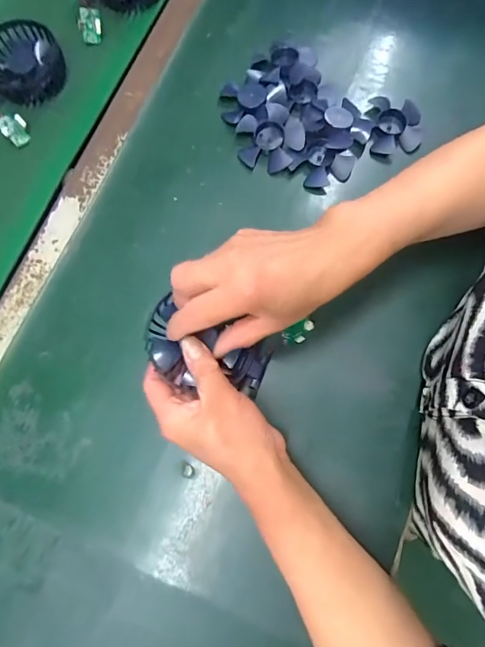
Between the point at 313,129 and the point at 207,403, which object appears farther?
the point at 313,129

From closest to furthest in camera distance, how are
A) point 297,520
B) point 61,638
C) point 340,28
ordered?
point 297,520, point 61,638, point 340,28

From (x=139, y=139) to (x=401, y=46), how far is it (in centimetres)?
32.4

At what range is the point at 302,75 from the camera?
419 mm

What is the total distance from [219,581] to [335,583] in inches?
4.37

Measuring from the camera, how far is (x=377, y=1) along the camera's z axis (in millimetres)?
462

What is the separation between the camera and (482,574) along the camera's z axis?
208 mm

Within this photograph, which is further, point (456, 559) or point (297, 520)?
point (297, 520)

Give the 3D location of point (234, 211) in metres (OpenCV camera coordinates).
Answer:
(-0.008, -0.118, 0.405)

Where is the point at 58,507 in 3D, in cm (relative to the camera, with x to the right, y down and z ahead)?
(-16.3, 16.3, 33.5)

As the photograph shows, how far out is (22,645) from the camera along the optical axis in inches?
12.20

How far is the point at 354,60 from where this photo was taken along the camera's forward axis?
43.6 centimetres

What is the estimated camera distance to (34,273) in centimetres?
38.8

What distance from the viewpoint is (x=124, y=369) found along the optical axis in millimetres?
361

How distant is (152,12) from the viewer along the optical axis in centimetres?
46.9

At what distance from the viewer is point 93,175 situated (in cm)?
41.2

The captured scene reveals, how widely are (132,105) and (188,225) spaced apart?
0.16 meters

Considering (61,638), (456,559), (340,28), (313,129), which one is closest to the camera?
(456,559)

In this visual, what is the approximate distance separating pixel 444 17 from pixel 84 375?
57.6cm

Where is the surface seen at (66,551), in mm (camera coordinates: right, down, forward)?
(-153, 198, 328)

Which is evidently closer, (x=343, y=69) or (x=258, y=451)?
(x=258, y=451)

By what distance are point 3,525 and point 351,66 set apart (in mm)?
583

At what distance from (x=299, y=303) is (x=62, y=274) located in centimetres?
25.1
